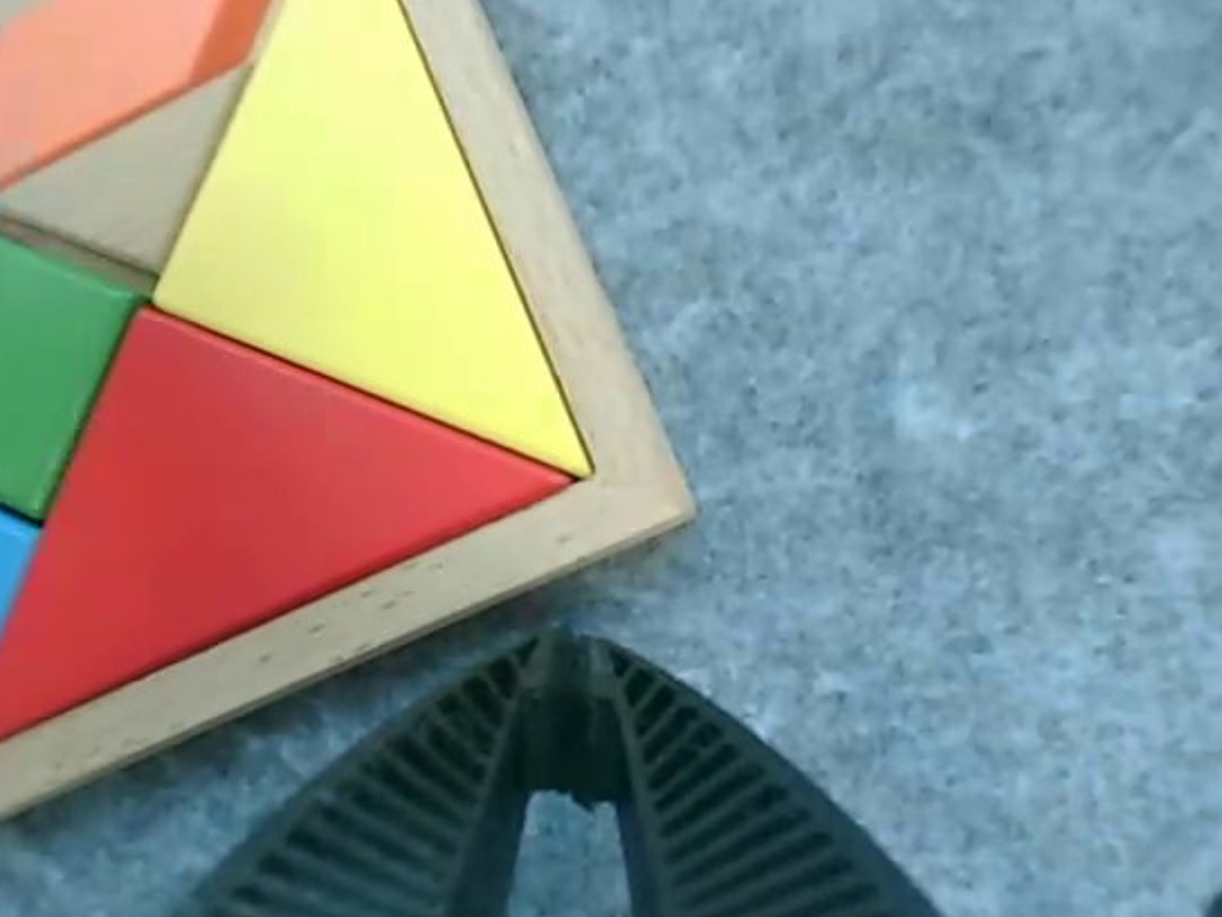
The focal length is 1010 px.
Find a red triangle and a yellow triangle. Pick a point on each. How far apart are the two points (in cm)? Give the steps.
Red triangle: pixel (241, 486), depth ≈ 13.8 cm
Yellow triangle: pixel (335, 250), depth ≈ 14.0 cm
Difference in the image plane ≈ 3.5 cm
Depth difference = 14.0 − 13.8 = 0.2 cm
Total distance = √(difference in the image plane² + depth difference²) = √(3.5² + 0.2²) = 3.5 cm
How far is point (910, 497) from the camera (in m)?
0.132
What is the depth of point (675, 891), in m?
0.086
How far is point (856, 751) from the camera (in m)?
0.130
